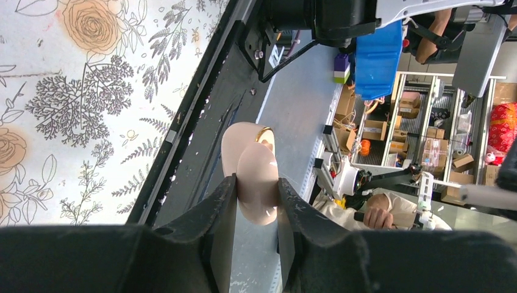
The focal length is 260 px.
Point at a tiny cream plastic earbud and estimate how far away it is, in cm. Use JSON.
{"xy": [257, 168], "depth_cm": 13.1}
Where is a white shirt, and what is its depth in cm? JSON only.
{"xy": [333, 209], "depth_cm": 106.1}
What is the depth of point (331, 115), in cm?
85.3
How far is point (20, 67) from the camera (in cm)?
16.3
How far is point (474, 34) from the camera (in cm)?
82.6
